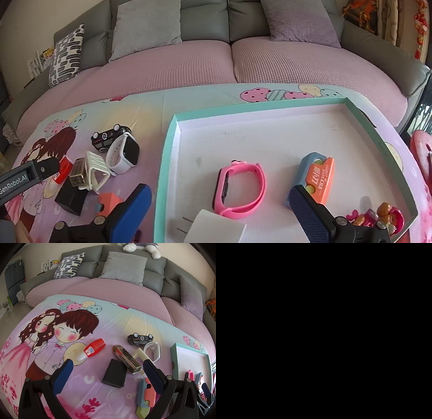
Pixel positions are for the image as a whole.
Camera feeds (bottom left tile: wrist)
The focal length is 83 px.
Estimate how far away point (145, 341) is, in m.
0.20
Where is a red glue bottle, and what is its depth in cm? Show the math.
Pixel: (94, 348)
Endpoints: (77, 360), (104, 340)
Size in pixels = √((104 - 77)² + (360 - 340)²) = 34 px
Actual size ≈ 7.7 cm
Depth = focal length · actual size / size in pixels = 83 · 7.7 / 34 = 18.8 cm
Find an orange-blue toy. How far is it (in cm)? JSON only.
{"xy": [147, 393], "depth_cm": 12.6}
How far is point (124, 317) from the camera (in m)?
0.28
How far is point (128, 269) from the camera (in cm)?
54.4
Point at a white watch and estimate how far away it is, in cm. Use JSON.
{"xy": [155, 351], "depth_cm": 19.2}
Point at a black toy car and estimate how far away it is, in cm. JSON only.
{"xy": [140, 338], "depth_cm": 19.9}
